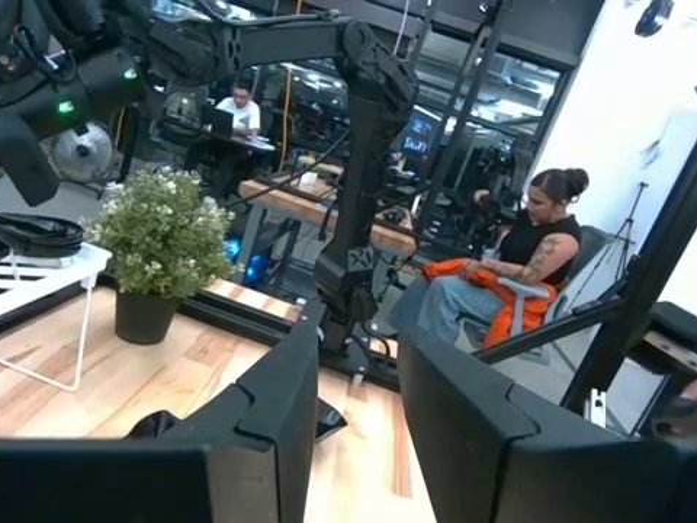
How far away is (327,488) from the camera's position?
0.448 m

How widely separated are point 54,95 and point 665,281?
27.23 inches

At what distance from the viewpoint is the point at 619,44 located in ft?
12.366

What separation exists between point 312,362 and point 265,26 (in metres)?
0.474

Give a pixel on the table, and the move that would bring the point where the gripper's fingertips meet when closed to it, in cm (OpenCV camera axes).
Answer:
[265, 376], offset (-1.7, -0.1, -3.4)

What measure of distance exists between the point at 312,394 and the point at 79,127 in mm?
403

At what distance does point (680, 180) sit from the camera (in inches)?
22.50

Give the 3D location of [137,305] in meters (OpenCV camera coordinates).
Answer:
(-0.252, 0.053, 0.543)

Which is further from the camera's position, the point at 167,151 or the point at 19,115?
the point at 167,151

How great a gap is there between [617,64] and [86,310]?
436.8cm

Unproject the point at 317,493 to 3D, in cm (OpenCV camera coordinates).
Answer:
(-3.0, 21.9, 43.9)

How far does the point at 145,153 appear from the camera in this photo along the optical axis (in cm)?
382.8

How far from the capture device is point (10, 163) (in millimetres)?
321

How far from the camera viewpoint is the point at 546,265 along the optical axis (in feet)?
6.361

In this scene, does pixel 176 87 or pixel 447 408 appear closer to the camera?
pixel 447 408

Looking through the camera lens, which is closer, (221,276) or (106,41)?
(106,41)

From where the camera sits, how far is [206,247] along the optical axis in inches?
21.08

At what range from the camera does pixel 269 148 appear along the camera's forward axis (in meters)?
3.475
